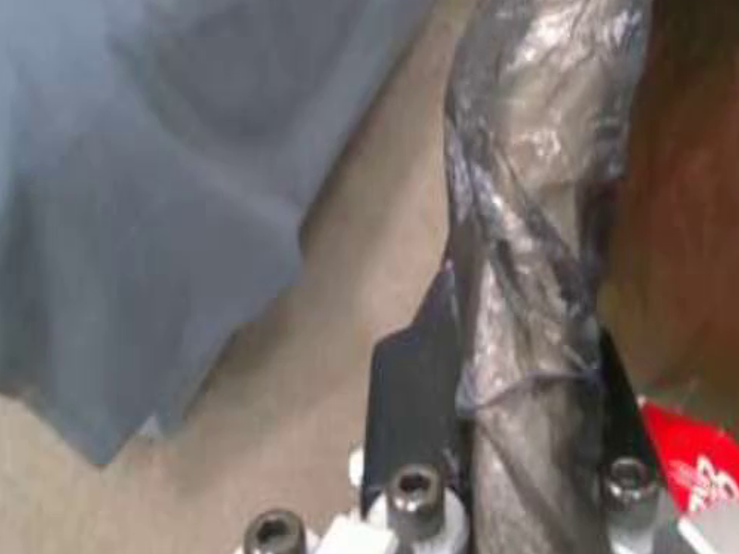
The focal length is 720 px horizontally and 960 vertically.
camera range to the spot at column 305, row 394 ... 65.8 cm
the spot at column 373, row 138 depth from viewpoint ... 83.1 cm
measured distance the spot at column 305, row 394 to the spot at column 379, row 225 ... 16.9 cm
